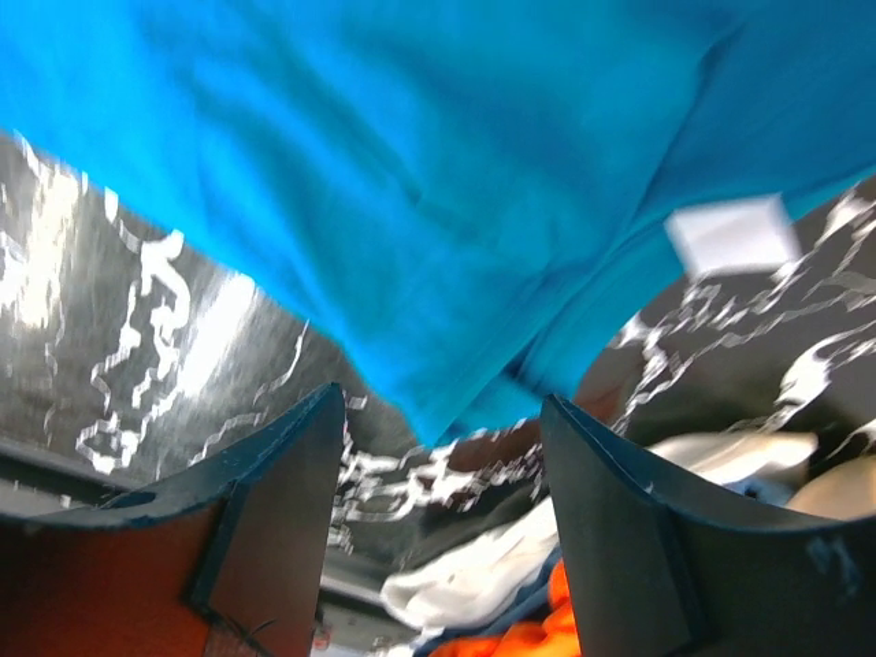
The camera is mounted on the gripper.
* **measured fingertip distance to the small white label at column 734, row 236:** 3.5 in
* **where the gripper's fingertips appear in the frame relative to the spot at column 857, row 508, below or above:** above
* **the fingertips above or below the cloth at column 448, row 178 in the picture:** below
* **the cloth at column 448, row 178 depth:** 5.1 in
